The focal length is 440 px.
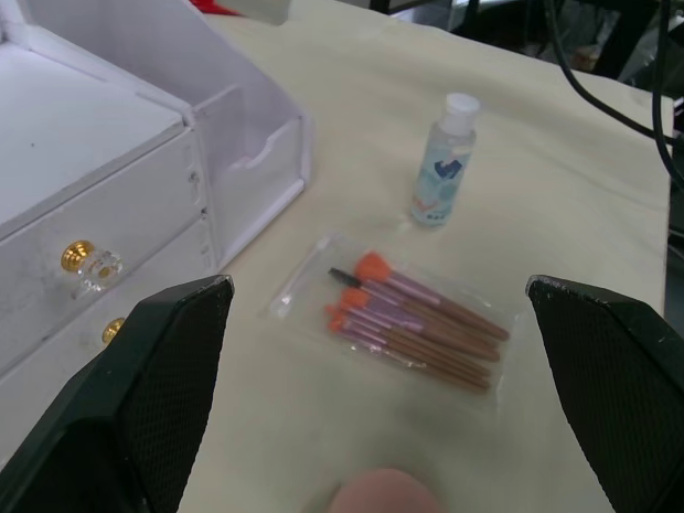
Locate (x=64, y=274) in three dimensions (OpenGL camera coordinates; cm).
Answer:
(-11.2, -0.7, -17.5)

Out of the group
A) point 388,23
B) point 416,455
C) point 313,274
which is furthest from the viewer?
point 388,23

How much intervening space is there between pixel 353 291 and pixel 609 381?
0.715ft

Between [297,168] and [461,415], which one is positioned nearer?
[461,415]

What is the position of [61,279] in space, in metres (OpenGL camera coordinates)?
(-0.113, -0.009, -0.174)

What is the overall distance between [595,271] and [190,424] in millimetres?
332

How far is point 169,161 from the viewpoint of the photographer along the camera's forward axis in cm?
20.2

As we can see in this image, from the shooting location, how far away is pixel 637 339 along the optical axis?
6.6cm

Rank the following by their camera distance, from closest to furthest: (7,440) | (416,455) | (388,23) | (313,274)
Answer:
(7,440)
(416,455)
(313,274)
(388,23)

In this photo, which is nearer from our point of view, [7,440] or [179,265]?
[7,440]

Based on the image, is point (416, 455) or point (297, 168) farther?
point (297, 168)

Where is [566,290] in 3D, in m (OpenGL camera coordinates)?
(0.044, -0.007, -0.086)

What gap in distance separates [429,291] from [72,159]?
21.4cm

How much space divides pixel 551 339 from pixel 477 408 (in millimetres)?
168

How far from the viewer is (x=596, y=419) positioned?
75 mm

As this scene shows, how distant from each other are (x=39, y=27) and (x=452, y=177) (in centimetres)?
25.7

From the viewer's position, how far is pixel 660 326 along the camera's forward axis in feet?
0.225

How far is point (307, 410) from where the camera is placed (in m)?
0.234

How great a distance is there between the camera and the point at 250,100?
318 mm

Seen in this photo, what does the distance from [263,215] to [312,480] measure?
0.179m

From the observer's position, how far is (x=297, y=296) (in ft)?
0.940

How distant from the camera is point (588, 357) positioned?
78 millimetres

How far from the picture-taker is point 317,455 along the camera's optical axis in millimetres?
219
